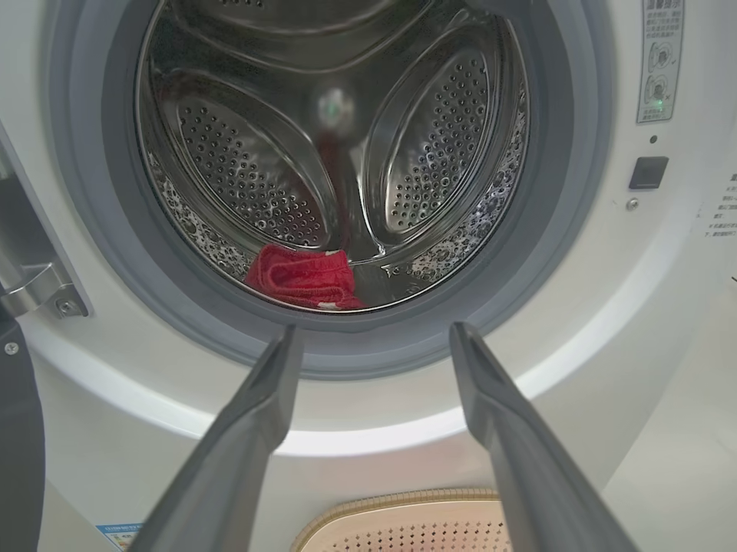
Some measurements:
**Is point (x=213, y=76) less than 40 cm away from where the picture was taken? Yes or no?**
no

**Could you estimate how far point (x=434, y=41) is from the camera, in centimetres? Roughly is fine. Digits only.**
45

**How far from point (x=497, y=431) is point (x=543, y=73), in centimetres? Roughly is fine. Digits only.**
22

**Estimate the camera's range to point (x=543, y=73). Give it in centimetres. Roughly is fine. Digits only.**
21

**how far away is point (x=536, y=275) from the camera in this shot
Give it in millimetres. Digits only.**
263

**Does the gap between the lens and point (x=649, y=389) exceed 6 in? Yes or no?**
yes

